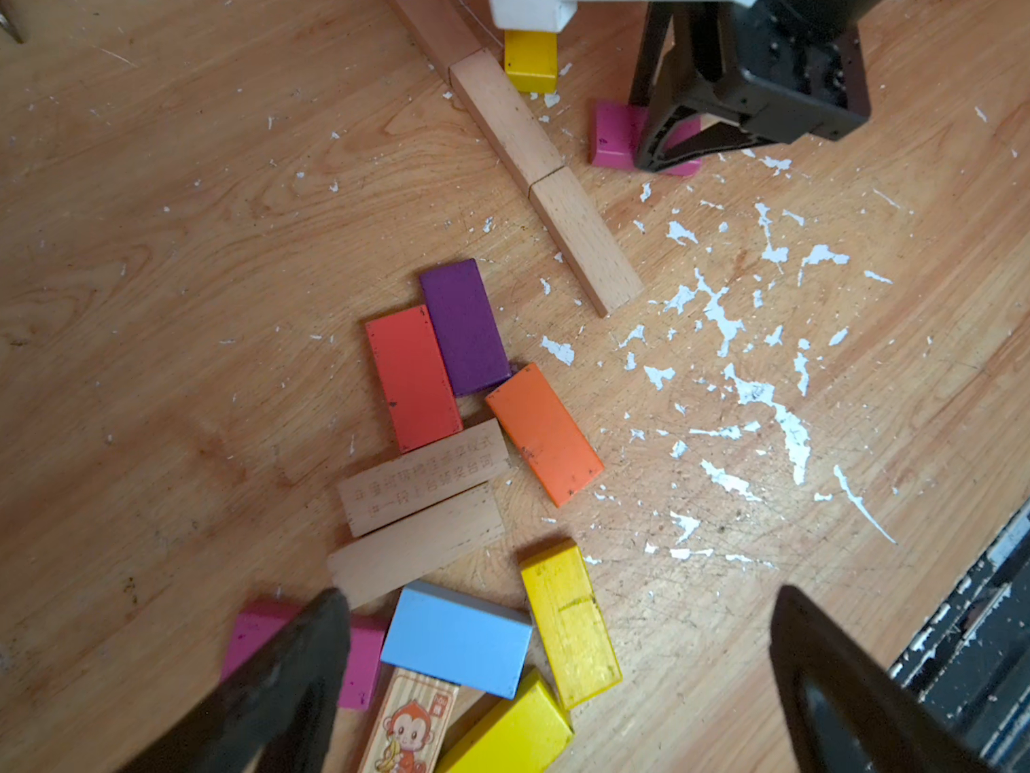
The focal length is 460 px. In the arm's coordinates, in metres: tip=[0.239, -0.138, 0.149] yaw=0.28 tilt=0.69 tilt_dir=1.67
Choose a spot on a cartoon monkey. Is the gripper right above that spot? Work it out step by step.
Cartoon monkey: at (409, 727)
Spot straight below the gripper: (521, 522)
Gap right in the image ≈ -0.047 m
Gap up in the image ≈ -0.074 m
Image right, in the arm's axes = (cos(yaw), sin(yaw)) = (cos(0.28), sin(0.28)) = (0.961, 0.276)
Image up, in the arm's axes = (-sin(yaw), cos(yaw)) = (-0.276, 0.961)
Move = gap right × image right + gap up × image up = -0.047 × (0.961, 0.276) + (-0.074) × (-0.276, 0.961) = (-0.025, -0.084) m
Target = tip + move = (0.239, -0.138) + (-0.025, -0.084) = (0.214, -0.222) m
Length of the move = √((-0.025)² + (-0.084)²) = 0.088 m
Lined up (within 0.02 m)? 0.088 ≥ 0.02, so no
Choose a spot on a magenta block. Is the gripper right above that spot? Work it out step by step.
Magenta block: at (363, 657)
Spot straight below the gripper: (521, 522)
Gap right in the image ≈ -0.068 m
Gap up in the image ≈ -0.047 m
Image right, in the arm's axes = (cos(yaw), sin(yaw)) = (cos(0.28), sin(0.28)) = (0.961, 0.276)
Image up, in the arm's axes = (-sin(yaw), cos(yaw)) = (-0.276, 0.961)
Move = gap right × image right + gap up × image up = -0.068 × (0.961, 0.276) + (-0.047) × (-0.276, 0.961) = (-0.052, -0.064) m
Target = tip + move = (0.239, -0.138) + (-0.052, -0.064) = (0.187, -0.202) m
Length of the move = √((-0.052)² + (-0.064)²) = 0.082 m
Lined up (within 0.02 m)? 0.082 ≥ 0.02, so no
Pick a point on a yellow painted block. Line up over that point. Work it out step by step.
Yellow painted block: at (570, 642)
Spot straight below the gripper: (521, 522)
Gap right in the image ≈ 0.022 m
Gap up in the image ≈ -0.047 m
Image right, in the arm's axes = (cos(yaw), sin(yaw)) = (cos(0.28), sin(0.28)) = (0.961, 0.276)
Image up, in the arm's axes = (-sin(yaw), cos(yaw)) = (-0.276, 0.961)
Move = gap right × image right + gap up × image up = 0.022 × (0.961, 0.276) + (-0.047) × (-0.276, 0.961) = (0.034, -0.039) m
Target = tip + move = (0.239, -0.138) + (0.034, -0.039) = (0.273, -0.177) m
Length of the move = √(0.034² + (-0.039)²) = 0.052 m
Lined up before the move (within 0.02 m)? 0.052 ≥ 0.02, so no
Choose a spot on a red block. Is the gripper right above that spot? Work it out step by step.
Red block: at (411, 378)
Spot straight below the gripper: (521, 522)
Gap right in the image ≈ -0.053 m
Gap up in the image ≈ 0.064 m
Image right, in the arm's axes = (cos(yaw), sin(yaw)) = (cos(0.28), sin(0.28)) = (0.961, 0.276)
Image up, in the arm's axes = (-sin(yaw), cos(yaw)) = (-0.276, 0.961)
Move = gap right × image right + gap up × image up = -0.053 × (0.961, 0.276) + 0.064 × (-0.276, 0.961) = (-0.069, 0.047) m
Target = tip + move = (0.239, -0.138) + (-0.069, 0.047) = (0.170, -0.091) m
Length of the move = √((-0.069)² + 0.047²) = 0.083 m
Lined up (within 0.02 m)? 0.083 ≥ 0.02, so no
